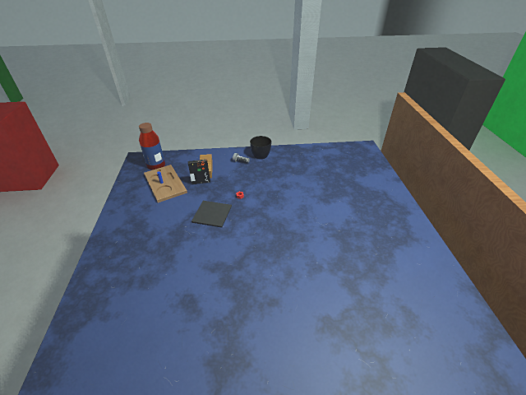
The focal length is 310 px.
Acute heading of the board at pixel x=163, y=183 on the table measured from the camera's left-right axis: 60°
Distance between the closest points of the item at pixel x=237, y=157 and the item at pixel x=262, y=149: 22 millimetres
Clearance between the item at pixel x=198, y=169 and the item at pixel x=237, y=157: 94 millimetres
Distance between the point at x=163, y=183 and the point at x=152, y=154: 86 millimetres
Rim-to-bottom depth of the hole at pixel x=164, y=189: 4 millimetres
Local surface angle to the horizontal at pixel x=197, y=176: 90°
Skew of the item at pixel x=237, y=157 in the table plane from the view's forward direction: 66°
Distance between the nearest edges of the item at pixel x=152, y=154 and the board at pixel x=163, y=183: 8 millimetres
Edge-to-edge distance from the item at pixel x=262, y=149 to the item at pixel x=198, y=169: 142 millimetres
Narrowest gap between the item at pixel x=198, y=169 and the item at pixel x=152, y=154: 112 millimetres
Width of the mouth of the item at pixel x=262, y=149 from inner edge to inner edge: 56 millimetres
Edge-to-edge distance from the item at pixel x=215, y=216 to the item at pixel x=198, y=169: 70 millimetres
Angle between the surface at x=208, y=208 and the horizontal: 0°
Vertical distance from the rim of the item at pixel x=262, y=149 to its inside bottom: 41 millimetres
